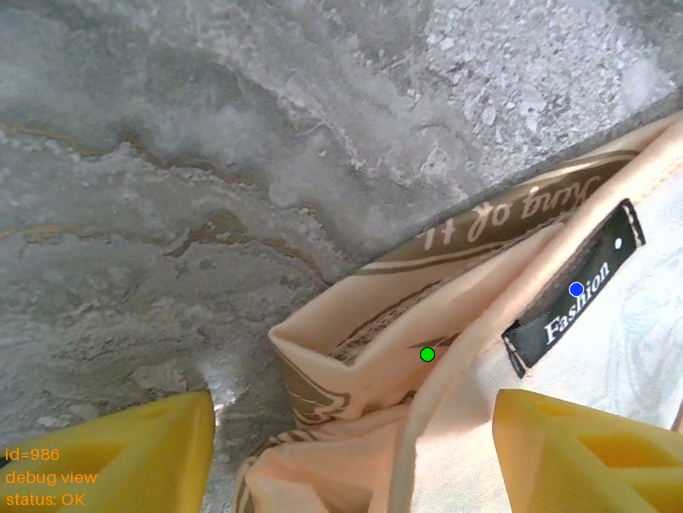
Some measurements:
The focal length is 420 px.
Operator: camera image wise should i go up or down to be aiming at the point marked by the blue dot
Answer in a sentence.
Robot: That's a move up.
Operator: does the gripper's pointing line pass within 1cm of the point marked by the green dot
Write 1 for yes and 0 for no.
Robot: 0
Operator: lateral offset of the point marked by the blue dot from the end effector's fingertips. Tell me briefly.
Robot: 5.4cm to the right, roughly.
